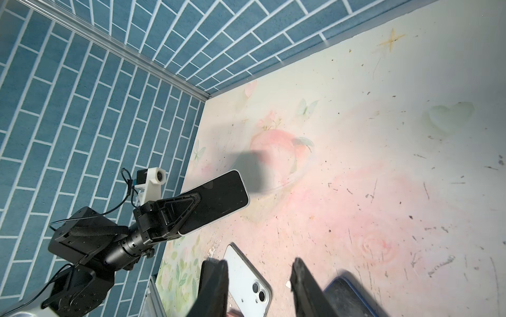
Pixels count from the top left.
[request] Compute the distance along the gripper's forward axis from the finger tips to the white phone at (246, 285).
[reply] Approx. 14.4 cm.
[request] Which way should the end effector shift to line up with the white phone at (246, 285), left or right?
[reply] That's left.
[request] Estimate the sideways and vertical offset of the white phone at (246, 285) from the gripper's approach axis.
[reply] It's 1.8 cm left and 25.3 cm down in the gripper's frame.
